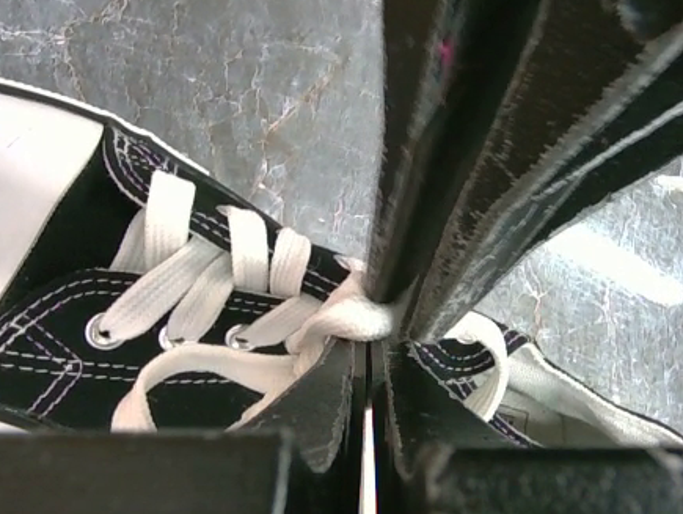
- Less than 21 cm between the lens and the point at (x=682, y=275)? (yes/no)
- No
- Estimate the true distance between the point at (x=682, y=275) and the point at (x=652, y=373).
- 6.2 cm
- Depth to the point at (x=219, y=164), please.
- 21.7 cm
